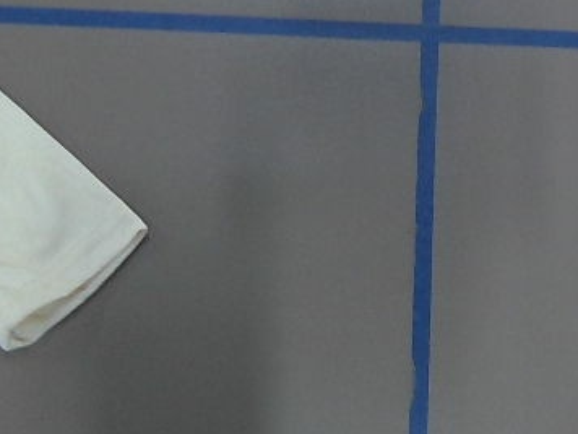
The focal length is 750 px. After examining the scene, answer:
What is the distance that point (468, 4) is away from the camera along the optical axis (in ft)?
1.358

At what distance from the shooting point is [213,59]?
424 mm

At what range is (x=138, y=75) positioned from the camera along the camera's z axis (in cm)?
42.7

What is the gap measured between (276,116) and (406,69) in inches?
3.01

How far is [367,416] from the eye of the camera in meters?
0.395

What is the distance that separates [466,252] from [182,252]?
6.05 inches

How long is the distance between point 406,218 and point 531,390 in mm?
114

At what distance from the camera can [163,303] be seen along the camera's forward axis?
41.2cm

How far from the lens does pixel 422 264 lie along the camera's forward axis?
40.1cm

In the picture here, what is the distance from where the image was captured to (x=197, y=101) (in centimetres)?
42.2

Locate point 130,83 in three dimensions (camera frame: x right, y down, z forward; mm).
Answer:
(-86, -73, 427)

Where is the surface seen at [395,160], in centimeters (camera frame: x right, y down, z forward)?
(5.8, -3.1, 40.8)

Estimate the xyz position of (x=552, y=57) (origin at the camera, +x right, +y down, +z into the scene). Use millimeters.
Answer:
(147, -89, 406)

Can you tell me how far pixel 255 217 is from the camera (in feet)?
1.353

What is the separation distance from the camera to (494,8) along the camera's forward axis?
0.412 metres

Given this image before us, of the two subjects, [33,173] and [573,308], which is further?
[33,173]

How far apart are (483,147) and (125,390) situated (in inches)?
9.14

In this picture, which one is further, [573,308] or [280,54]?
[280,54]

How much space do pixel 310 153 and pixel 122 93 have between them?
0.109 meters

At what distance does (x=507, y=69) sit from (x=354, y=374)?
0.616ft
